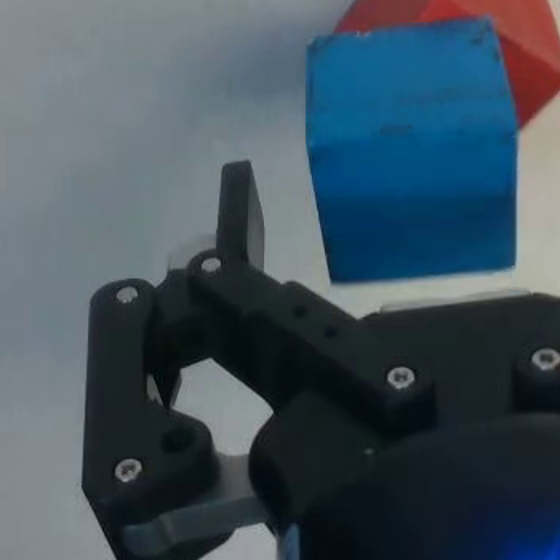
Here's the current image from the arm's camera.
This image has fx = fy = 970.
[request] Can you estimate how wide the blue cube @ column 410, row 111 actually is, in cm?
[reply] Approx. 4.8 cm.
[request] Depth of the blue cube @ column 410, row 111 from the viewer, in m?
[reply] Approx. 0.230 m.
